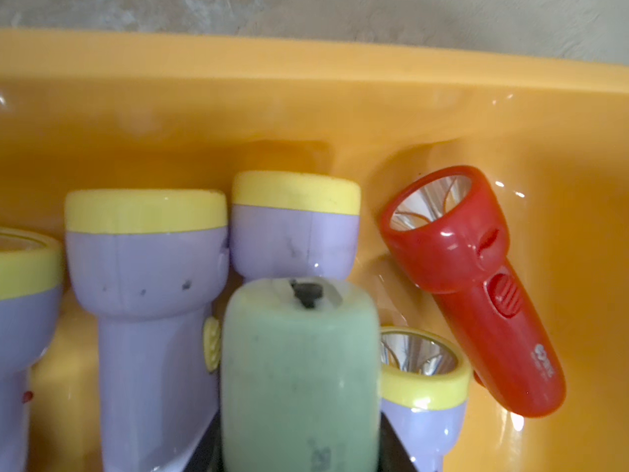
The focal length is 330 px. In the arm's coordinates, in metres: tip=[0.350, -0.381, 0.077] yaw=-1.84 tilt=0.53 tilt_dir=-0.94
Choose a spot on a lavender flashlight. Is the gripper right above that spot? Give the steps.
Lavender flashlight: at (147, 240)
Going straight down, the gripper lands at: (308, 431)
Gap right in the picture ≈ -0.040 m
Gap up in the picture ≈ 0.051 m
Picture right, in the arm's axes = (cos(yaw), sin(yaw)) = (cos(-1.84), sin(-1.84)) = (-0.266, -0.964)
Picture up, in the arm's axes = (-sin(yaw), cos(yaw)) = (0.964, -0.266)
Move = gap right × picture right + gap up × picture up = -0.040 × (-0.266, -0.964) + 0.051 × (0.964, -0.266) = (0.060, 0.025) m
Target = tip + move = (0.350, -0.381) + (0.060, 0.025) = (0.410, -0.356) m
Length of the move = √(0.060² + 0.025²) = 0.065 m
Lined up (within 0.02 m)? 0.065 ≥ 0.02, so no
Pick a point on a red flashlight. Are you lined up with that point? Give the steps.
Red flashlight: at (442, 225)
Going straight down, the gripper lands at: (308, 431)
Gap right in the picture ≈ 0.062 m
Gap up in the picture ≈ 0.054 m
Picture right, in the arm's axes = (cos(yaw), sin(yaw)) = (cos(-1.84), sin(-1.84)) = (-0.266, -0.964)
Picture up, in the arm's axes = (-sin(yaw), cos(yaw)) = (0.964, -0.266)
Move = gap right × picture right + gap up × picture up = 0.062 × (-0.266, -0.964) + 0.054 × (0.964, -0.266) = (0.036, -0.074) m
Target = tip + move = (0.350, -0.381) + (0.036, -0.074) = (0.386, -0.455) m
Length of the move = √(0.036² + (-0.074)²) = 0.082 m
Lined up (within 0.02 m)? 0.082 ≥ 0.02, so no
